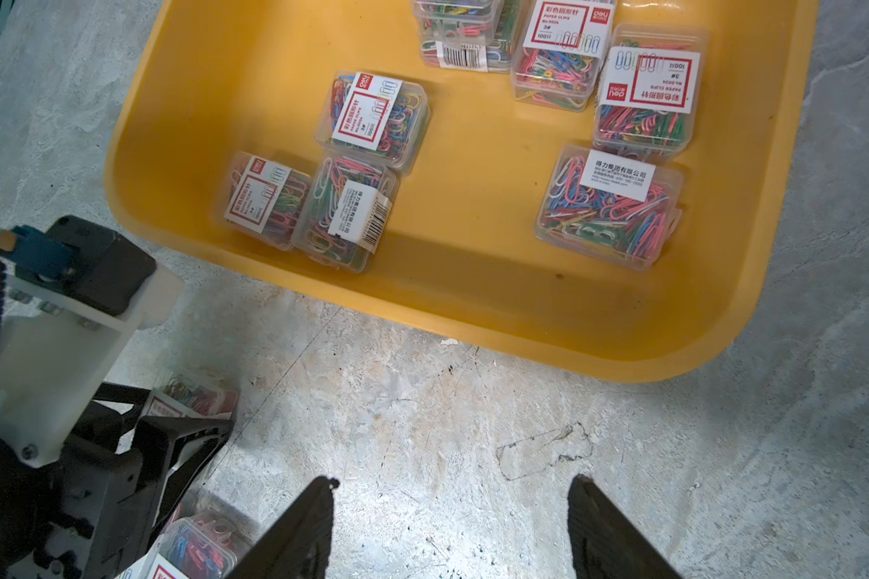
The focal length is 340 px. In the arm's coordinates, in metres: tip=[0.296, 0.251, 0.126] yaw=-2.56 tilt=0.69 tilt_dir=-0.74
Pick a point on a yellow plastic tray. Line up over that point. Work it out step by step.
Yellow plastic tray: at (241, 62)
Spot straight below the gripper: (486, 432)
Offset right in the picture: about -0.192 m
Offset up in the picture: about 0.263 m
Picture right, in the arm's axes = (cos(yaw), sin(yaw)) = (cos(-2.56), sin(-2.56)) = (-0.836, -0.549)
Picture up, in the arm's axes = (-sin(yaw), cos(yaw)) = (0.549, -0.836)
Move = offset right * picture right + offset up * picture up = -0.192 * (-0.836, -0.549) + 0.263 * (0.549, -0.836) = (0.305, -0.114) m
Target = tip + move = (0.296, 0.251) + (0.305, -0.114) = (0.601, 0.137) m
Length of the move = sqrt(0.305^2 + (-0.114)^2) = 0.326 m
Lined up already (within 0.02 m)? 0.326 >= 0.02, so no
